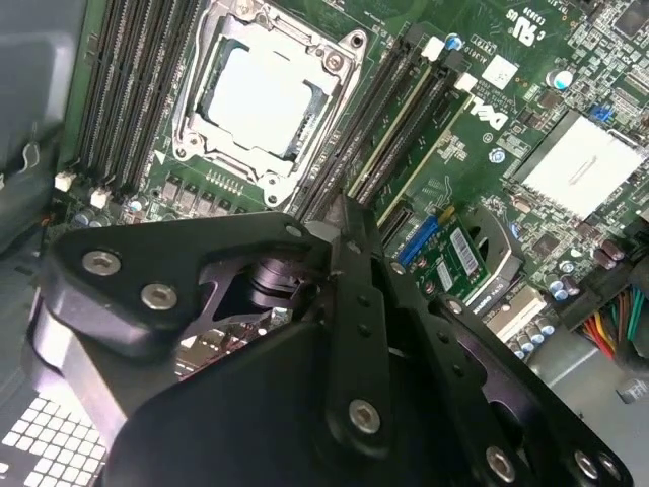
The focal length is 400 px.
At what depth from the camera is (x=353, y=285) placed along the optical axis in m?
0.102

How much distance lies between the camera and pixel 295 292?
0.118 meters

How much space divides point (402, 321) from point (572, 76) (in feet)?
0.515

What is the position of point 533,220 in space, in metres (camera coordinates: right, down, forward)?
(0.121, -0.011, 0.230)

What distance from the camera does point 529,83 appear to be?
0.632ft

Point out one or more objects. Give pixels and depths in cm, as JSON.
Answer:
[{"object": "socket", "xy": [259, 96], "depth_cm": 19.6}]

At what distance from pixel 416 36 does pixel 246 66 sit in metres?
0.078

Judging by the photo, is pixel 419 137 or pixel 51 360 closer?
pixel 51 360

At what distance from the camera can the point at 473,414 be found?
76 mm

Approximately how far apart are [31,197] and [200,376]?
0.214m

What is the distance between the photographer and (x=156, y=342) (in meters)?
0.070

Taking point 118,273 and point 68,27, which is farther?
point 68,27

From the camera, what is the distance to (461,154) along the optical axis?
0.697 ft

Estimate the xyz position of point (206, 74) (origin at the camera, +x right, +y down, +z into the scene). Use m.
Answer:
(-0.057, -0.081, 0.194)

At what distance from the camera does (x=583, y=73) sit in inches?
7.43

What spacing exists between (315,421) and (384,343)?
0.084ft

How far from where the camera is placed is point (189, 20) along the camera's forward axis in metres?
0.185

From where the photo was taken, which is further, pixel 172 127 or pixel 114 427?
pixel 172 127
